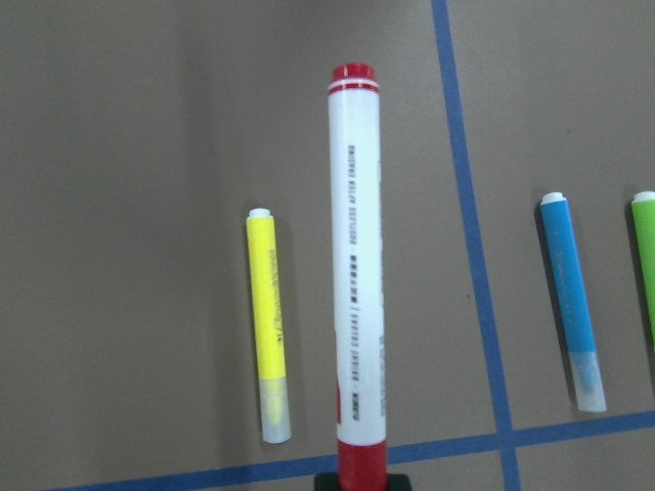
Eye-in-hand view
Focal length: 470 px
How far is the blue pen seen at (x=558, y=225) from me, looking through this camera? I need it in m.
roughly 0.286 metres
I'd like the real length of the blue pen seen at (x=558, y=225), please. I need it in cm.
roughly 13.4 centimetres
